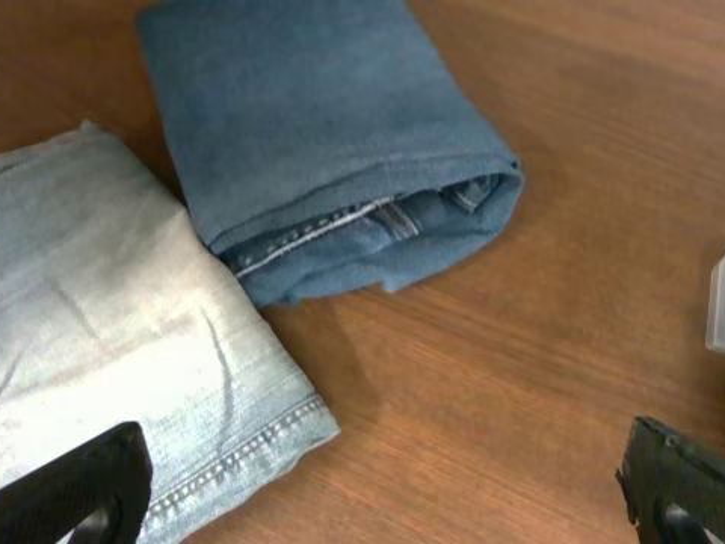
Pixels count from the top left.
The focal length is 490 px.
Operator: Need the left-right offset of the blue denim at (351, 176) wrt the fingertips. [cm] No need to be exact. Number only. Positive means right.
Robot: -2
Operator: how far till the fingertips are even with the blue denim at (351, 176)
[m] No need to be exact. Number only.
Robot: 0.20
